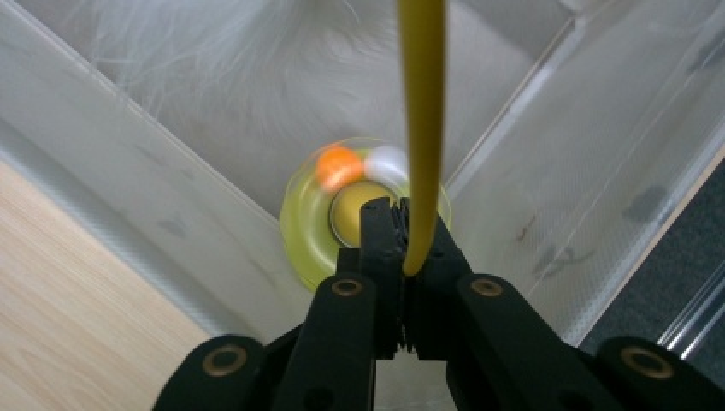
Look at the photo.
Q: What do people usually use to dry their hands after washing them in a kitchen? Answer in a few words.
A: A towel or paper towel
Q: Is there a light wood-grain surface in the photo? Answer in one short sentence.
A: Yes, a light wood-grain surface is visible on the left.
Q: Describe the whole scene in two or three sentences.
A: A black gripper reaches down into the corner of a translucent plastic bin, with a yellow rod-like object running up from near its fingers. Below it is a round yellow-green object with an orange ball and a white ball on it, and some white fluffy material lies nearby. A light wood surface and a dark grey textured area can be seen outside the bin.
Q: Check whether the distance from the camera to the yellow round toy seen at (308, 223) exceeds 7 cm. (yes/no)
A: Yes
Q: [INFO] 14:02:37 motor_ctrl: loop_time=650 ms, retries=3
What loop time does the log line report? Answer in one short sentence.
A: The log line reports a loop time of 650 ms.
Q: distance from camera to the spot at (570, 382)? Report lengths in cm.
A: 4.9 cm or so.
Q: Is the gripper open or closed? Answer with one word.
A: Closed
